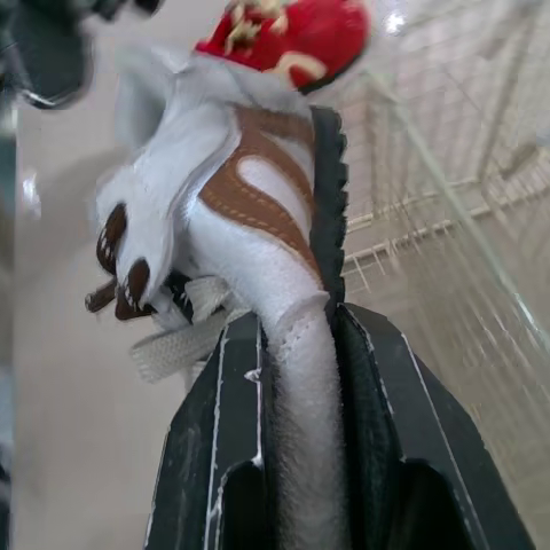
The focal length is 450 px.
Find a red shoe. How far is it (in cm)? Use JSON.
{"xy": [305, 40], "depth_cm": 34.2}
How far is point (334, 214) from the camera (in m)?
0.122
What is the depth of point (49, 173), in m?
0.401
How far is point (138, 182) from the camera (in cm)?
10.7
